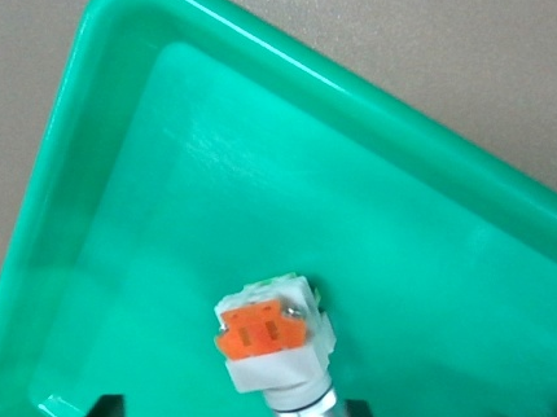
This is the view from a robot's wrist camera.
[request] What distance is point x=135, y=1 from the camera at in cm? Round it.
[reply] About 18 centimeters
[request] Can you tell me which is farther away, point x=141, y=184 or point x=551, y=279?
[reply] Point x=141, y=184
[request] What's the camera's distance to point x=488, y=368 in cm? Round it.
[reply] About 19 centimeters
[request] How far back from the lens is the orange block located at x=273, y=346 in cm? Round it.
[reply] About 18 centimeters
